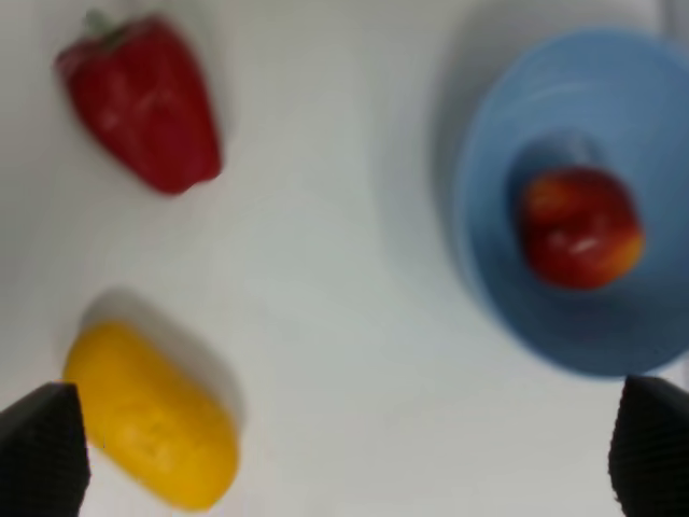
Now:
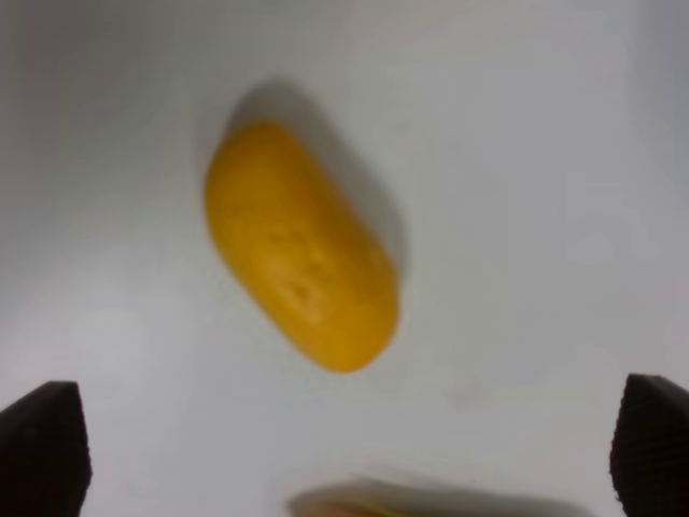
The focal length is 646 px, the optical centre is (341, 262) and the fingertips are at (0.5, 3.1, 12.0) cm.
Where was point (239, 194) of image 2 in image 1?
[92, 381]
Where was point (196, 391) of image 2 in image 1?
out of view
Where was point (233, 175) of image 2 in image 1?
[85, 366]
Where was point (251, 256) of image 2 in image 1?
[106, 428]
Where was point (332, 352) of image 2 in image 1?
[184, 493]
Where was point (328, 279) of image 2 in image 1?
[170, 433]
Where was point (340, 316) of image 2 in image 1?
[185, 461]
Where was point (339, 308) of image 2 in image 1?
[183, 454]
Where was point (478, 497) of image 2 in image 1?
out of view
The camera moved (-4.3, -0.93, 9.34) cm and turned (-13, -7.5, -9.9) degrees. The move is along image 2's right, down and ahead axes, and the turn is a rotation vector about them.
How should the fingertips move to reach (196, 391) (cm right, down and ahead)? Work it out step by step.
Same point in image 1: out of view, so can't triangulate
Estimated depth ≈ 31.8 cm
Right of the camera = (x - centre x) * depth / focal length = (196 - 341) * 31.8 / 646 = -7.1 cm
Down from the camera = (y - centre y) * depth / focal length = (391 - 262) * 31.8 / 646 = 6.4 cm
Offset = (right, down, depth) - fingertips = (-7.1, 6.4, 31.8) - (0.5, 3.1, 12.0) = (-7.6, 3.3, 19.8) cm
Between the fingers? no
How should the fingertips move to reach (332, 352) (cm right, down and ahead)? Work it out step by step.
Same point in image 1: (184, 493)
Lens distortion: small
Corrected for the turn = (184, 493) rotated by (13, 7.5, 9.9) degrees = (254, 314)
Shift in x = 254 - 332 = -78 px
Pixels from centre = 254 - 341 = -87 px
Depth = (focal length * move right - pixels from centre * move ahead) / shift = (646 * (-4.3) - (-87) * 9.34) / (-78) = (-2777.8 - (-812.58)) / (-78) = -1965.22 / (-78) = 25.2 cm
Right of the camera = (x - centre x) * depth / focal length = (332 - 341) * 25.2 / 646 = -0.4 cm
Down from the camera = (y - centre y) * depth / focal length = (352 - 262) * 25.2 / 646 = 3.5 cm
Offset = (right, down, depth) - fingertips = (-0.4, 3.5, 25.2) - (0.5, 3.1, 12.0) = (-0.9, 0.4, 13.2) cm
Between the fingers? no
